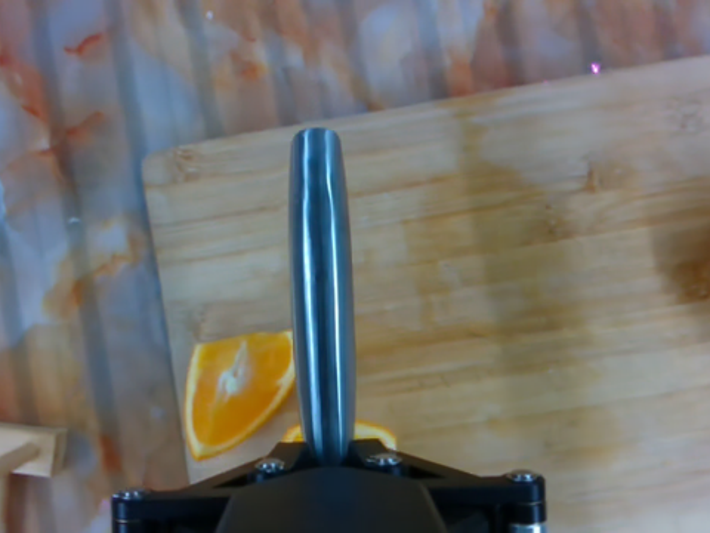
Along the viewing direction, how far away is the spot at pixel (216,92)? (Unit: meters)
I'd say 0.349 m.
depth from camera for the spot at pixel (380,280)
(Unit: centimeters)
About 33.1 cm from the camera.
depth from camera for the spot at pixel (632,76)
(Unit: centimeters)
That's 33.8 cm.
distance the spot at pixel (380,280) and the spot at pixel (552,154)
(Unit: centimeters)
Around 10.5 cm, point to point.
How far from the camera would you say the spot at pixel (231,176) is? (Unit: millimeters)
Around 333 mm.
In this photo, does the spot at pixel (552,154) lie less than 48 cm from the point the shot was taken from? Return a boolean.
True
